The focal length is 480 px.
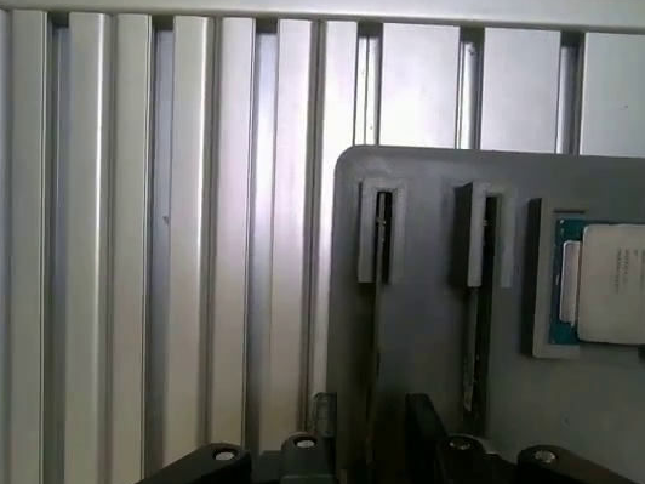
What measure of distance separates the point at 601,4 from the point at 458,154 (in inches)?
3.30

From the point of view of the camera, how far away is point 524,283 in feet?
0.58

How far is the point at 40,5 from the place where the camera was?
7.45 inches

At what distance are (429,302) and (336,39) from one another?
10.8cm

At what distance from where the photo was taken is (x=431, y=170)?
0.588 feet

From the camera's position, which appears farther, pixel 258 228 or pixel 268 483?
pixel 258 228

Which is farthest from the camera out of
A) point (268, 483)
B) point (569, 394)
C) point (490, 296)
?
point (569, 394)

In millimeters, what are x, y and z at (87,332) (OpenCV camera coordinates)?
(-92, 36, 188)

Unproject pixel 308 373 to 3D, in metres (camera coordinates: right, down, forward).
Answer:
(-0.005, 0.052, 0.188)

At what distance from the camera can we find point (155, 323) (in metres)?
0.19

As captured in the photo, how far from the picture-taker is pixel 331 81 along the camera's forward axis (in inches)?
7.39

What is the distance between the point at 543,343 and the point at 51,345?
189 millimetres

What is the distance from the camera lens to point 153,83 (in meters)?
0.19

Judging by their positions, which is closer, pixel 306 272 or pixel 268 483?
pixel 268 483

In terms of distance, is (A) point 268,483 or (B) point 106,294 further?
(B) point 106,294

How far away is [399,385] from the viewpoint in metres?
0.18

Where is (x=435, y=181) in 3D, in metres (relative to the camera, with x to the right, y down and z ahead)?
(0.043, -0.023, 0.179)

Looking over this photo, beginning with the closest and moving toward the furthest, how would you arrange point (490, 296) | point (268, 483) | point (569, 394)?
1. point (268, 483)
2. point (490, 296)
3. point (569, 394)

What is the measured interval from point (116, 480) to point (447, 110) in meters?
0.20

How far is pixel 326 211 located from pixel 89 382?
11.6cm

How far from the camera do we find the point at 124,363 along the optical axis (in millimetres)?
188

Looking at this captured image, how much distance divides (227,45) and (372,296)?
112 mm

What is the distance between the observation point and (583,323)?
16.4 centimetres
